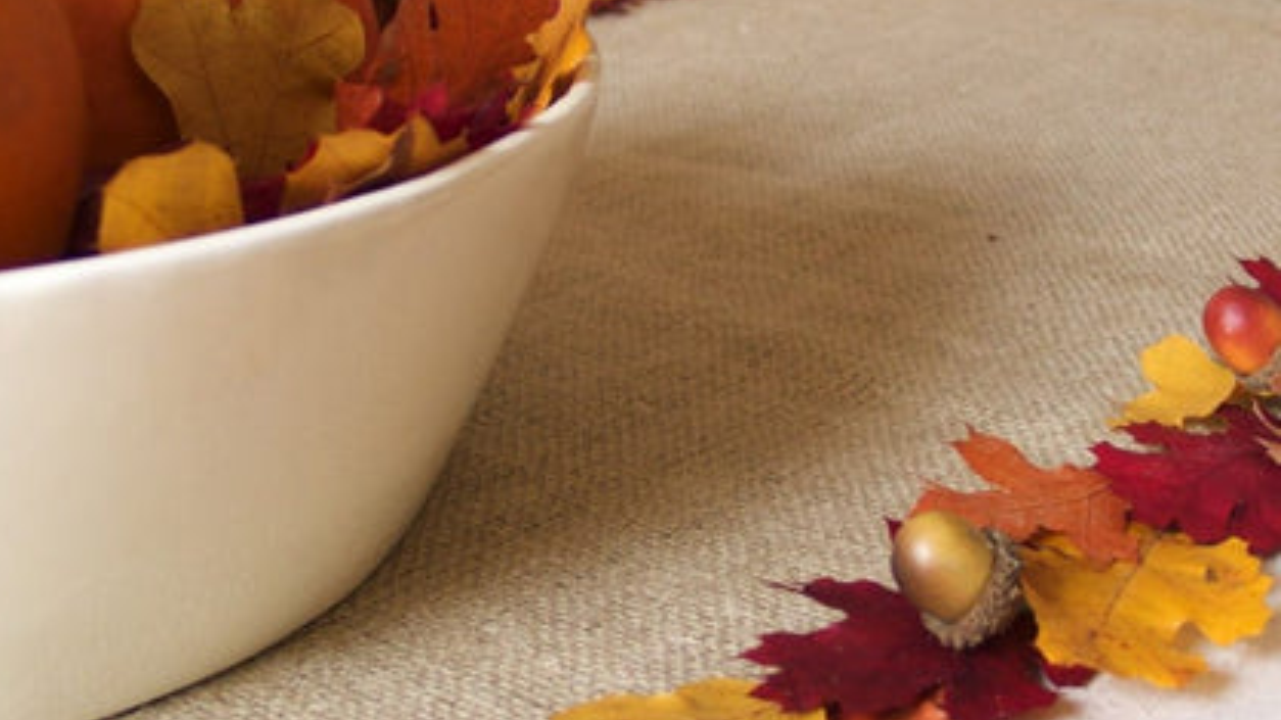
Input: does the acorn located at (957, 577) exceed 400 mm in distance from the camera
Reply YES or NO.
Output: YES
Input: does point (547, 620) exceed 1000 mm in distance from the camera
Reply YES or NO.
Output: NO
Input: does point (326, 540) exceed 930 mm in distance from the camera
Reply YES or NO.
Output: NO
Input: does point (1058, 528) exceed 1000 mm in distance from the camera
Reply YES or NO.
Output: NO
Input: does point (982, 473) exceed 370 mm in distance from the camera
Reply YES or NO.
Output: YES
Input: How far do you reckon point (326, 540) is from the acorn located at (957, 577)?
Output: 120 mm
